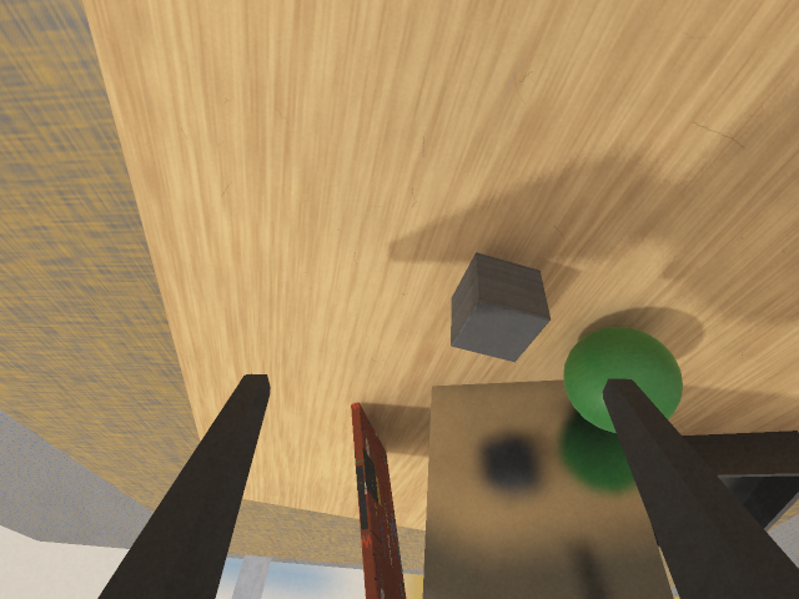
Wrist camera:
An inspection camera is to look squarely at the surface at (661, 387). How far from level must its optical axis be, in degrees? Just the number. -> 39
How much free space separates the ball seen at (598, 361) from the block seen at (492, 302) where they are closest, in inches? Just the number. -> 0.9
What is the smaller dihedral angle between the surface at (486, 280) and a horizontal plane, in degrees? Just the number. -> 90
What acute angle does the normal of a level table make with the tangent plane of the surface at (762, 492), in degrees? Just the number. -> 1
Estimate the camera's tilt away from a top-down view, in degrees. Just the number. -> 46
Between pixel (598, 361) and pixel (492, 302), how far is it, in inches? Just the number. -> 1.9
